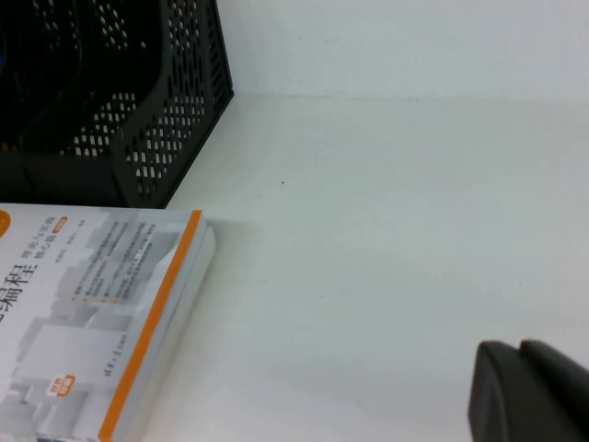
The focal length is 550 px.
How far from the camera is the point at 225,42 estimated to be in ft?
2.104

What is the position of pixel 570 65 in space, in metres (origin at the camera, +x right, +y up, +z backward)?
(0.289, 0.175, -0.575)

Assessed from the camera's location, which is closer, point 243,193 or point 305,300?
point 305,300

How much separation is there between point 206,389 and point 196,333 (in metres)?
0.050

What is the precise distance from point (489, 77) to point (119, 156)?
40.1cm

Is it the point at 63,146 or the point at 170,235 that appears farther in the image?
the point at 63,146

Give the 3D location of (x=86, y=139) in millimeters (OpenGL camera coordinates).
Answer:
(-230, 109, -628)

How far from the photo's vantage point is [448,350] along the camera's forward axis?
38.0cm

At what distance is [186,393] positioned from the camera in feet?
1.225

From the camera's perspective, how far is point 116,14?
0.614m

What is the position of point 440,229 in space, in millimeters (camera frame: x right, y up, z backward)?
(128, 5, -470)

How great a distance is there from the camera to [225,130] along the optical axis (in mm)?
624

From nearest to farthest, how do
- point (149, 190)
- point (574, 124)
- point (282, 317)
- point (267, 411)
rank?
point (267, 411) < point (282, 317) < point (149, 190) < point (574, 124)

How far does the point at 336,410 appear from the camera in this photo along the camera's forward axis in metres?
0.355

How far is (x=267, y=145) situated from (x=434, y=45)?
8.16 inches

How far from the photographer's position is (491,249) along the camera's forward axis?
17.65 inches

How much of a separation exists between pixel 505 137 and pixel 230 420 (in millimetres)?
395

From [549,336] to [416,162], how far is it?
0.223 meters

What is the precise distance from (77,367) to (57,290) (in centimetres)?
7.0

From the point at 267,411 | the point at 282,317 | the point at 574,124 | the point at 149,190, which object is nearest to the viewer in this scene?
the point at 267,411

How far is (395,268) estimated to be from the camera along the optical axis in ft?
1.448

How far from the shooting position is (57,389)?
330 mm

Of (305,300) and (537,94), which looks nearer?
(305,300)
